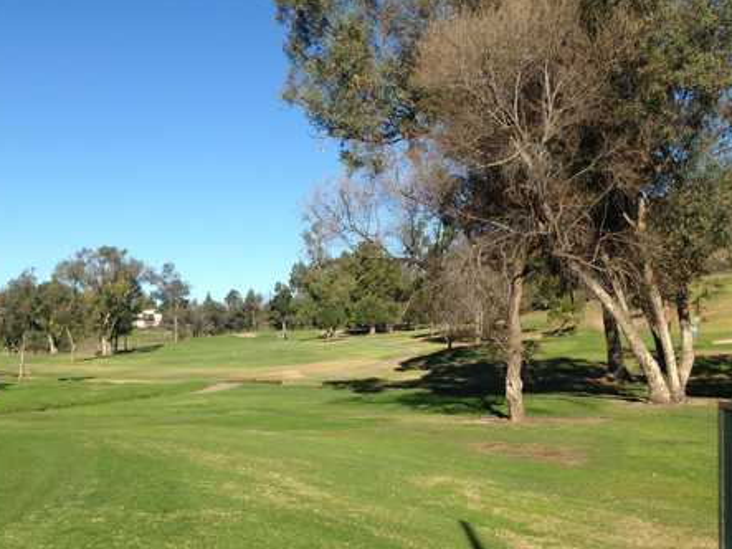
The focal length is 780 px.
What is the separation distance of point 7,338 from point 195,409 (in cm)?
4481

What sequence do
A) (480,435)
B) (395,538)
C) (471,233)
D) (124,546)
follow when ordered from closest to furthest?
(124,546) → (395,538) → (480,435) → (471,233)

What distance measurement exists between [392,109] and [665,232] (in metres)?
11.3

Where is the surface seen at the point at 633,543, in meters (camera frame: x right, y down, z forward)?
(3.45, 3.46, 9.85)

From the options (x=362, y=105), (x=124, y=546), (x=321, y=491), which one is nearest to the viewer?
(x=124, y=546)

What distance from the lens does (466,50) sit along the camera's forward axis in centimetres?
2427

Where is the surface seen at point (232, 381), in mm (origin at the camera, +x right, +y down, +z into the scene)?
(-9412, 7514, 54603)

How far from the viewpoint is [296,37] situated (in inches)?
1316

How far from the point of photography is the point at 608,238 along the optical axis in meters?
28.1

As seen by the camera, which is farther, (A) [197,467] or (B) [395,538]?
(A) [197,467]

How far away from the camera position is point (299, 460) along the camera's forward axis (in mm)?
14632

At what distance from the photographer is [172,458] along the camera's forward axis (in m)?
14.0

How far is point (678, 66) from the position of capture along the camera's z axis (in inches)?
982

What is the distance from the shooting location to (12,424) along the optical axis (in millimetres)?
26028

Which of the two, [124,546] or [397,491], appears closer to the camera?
[124,546]

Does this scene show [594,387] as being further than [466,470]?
Yes

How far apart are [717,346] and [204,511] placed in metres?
50.6

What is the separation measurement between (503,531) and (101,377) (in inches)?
2386

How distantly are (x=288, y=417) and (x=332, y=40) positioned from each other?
49.7 ft

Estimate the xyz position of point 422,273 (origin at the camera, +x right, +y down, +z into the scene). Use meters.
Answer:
(1.89, -0.02, 26.13)

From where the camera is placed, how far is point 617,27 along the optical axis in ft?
84.3

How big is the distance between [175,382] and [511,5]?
37.1 meters

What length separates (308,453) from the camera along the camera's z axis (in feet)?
51.8
